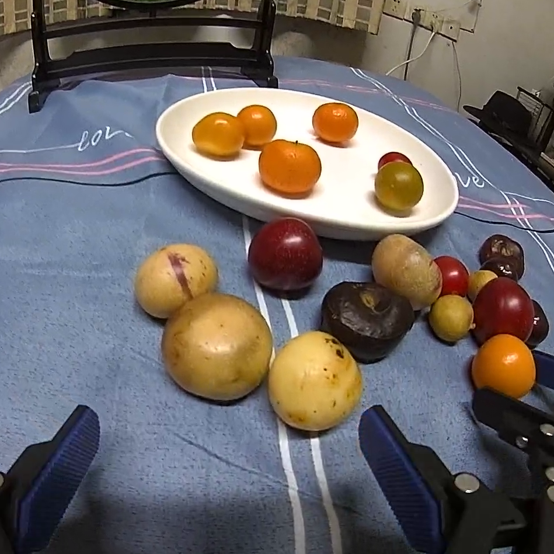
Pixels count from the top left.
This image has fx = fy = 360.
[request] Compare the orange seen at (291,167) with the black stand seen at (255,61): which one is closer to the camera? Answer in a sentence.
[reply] In this photo, of the orange seen at (291,167) and the black stand seen at (255,61), the one closer to the camera is the orange.
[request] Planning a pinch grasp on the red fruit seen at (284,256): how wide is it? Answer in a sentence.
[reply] The physical width of the red fruit seen at (284,256) comes out to 0.037 meters.
